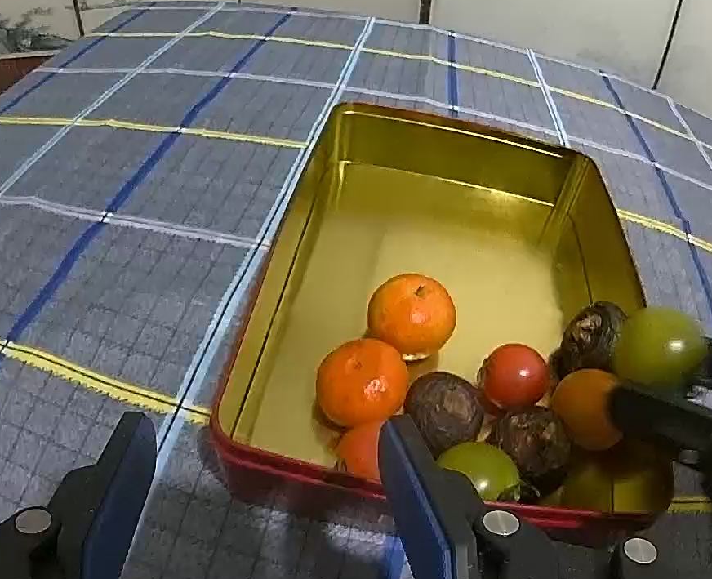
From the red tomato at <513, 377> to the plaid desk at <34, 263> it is 0.265 metres.
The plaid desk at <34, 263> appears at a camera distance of 0.251 metres.
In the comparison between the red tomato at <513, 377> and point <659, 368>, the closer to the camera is point <659, 368>.
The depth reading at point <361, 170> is 0.332 metres.
